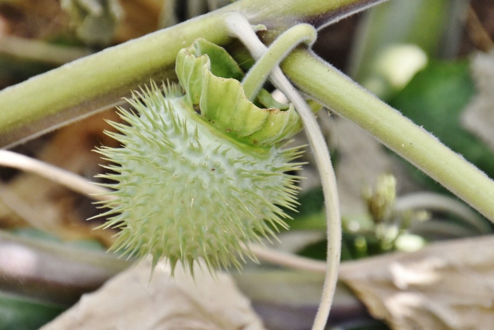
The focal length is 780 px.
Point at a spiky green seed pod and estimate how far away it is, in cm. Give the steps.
Location: (199, 169)
Edges: (169, 262), (232, 60)
Apparent size = √((232 - 169)² + (262 - 60)²) = 212 px
Physical size ≈ 4.5 cm
Distance = focal length · physical size / apparent size = 780 · 4.5 / 212 = 16.6 cm
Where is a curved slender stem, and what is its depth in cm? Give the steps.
Location: (275, 57)
Edges: (244, 91), (308, 24)
Apparent size = √((308 - 244)² + (91 - 24)²) = 93 px
Physical size ≈ 1.9 cm
Distance = focal length · physical size / apparent size = 780 · 1.9 / 93 = 15.9 cm
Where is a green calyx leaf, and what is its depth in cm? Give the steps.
Location: (230, 98)
Edges: (178, 54), (282, 139)
Apparent size = √((282 - 178)² + (139 - 54)²) = 134 px
Physical size ≈ 2.8 cm
Distance = focal length · physical size / apparent size = 780 · 2.8 / 134 = 16.3 cm
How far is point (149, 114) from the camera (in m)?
0.167
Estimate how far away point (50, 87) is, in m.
0.173
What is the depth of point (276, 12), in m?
0.170
